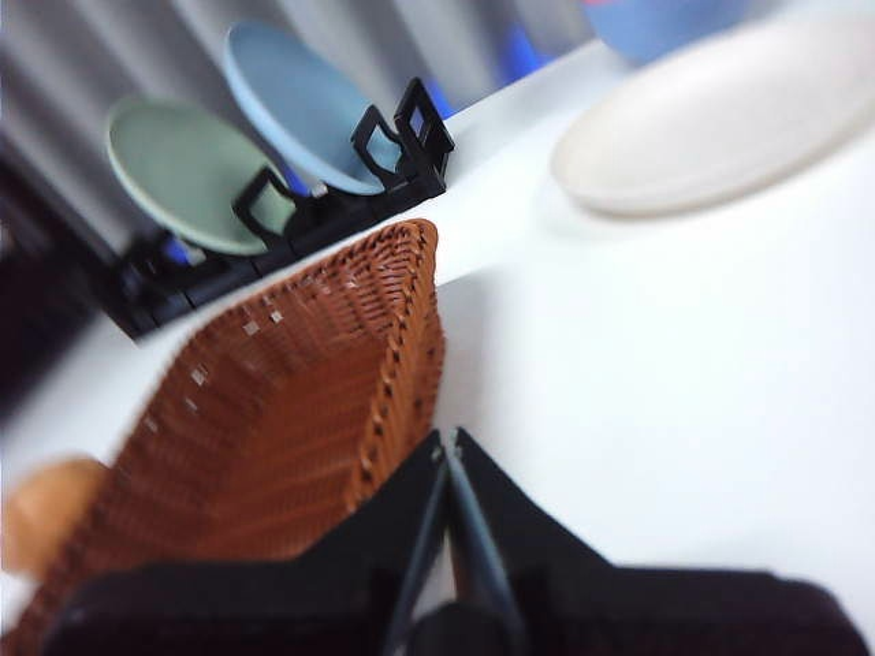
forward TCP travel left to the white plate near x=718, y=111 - 33.2 centimeters
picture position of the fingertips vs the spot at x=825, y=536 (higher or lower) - higher
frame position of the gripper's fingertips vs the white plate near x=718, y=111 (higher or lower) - lower
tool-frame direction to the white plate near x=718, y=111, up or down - up
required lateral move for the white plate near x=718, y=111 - right
